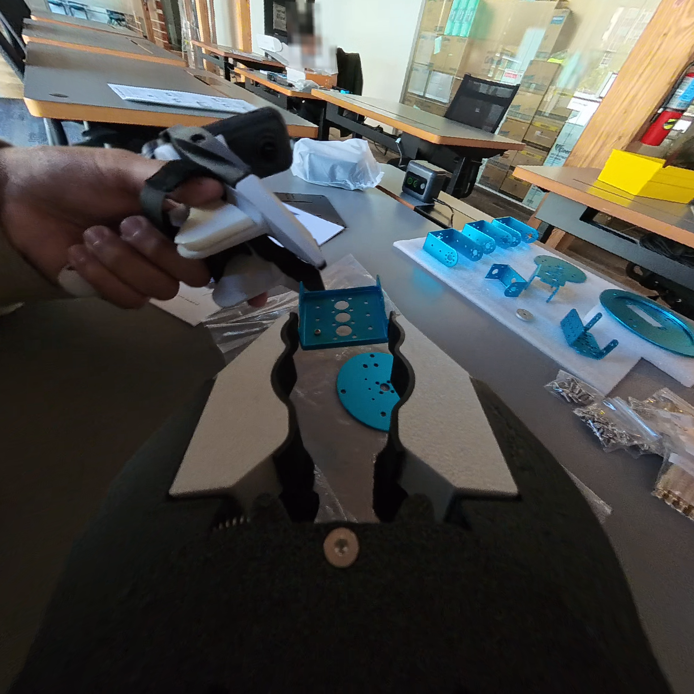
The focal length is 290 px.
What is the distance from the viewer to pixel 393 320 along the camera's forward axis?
12.5cm

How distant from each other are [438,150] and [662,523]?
1887 mm

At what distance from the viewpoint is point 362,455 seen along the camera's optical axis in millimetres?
198

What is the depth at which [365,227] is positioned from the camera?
0.468m

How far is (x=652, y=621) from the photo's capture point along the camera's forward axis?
0.159 m

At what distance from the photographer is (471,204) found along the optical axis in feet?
11.149

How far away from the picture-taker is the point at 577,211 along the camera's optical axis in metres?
1.019

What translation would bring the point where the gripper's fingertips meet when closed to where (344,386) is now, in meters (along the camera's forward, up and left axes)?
(0.082, -0.047, 0.001)

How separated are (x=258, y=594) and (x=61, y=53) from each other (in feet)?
6.569

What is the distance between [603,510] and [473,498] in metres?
0.215

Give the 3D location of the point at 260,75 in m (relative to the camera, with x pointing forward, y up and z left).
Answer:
(2.537, 2.367, 0.754)

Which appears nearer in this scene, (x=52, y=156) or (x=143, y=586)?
(x=143, y=586)

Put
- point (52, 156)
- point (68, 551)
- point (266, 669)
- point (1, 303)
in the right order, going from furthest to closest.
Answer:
point (1, 303), point (52, 156), point (68, 551), point (266, 669)

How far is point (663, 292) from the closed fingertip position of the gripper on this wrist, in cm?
214.5

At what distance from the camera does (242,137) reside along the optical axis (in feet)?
0.756

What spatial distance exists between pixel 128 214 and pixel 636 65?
107.61 inches

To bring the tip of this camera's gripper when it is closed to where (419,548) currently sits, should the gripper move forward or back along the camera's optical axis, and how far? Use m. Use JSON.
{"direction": "back", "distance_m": 0.103}

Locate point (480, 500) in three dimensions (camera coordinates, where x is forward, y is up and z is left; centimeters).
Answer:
(6.1, -3.2, -2.8)

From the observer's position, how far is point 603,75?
9.436 feet

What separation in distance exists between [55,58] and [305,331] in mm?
1769

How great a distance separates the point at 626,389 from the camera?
0.294 m

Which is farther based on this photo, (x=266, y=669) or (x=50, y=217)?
(x=50, y=217)

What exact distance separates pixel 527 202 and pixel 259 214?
14.818ft

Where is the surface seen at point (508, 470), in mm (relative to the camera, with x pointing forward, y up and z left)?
(66, -28, -37)

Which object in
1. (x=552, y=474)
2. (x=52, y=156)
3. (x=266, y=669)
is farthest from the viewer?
(x=52, y=156)

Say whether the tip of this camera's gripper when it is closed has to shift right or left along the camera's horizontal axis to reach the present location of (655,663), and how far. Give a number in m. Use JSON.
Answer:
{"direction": "right", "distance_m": 0.045}

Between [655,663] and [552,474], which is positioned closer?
[655,663]
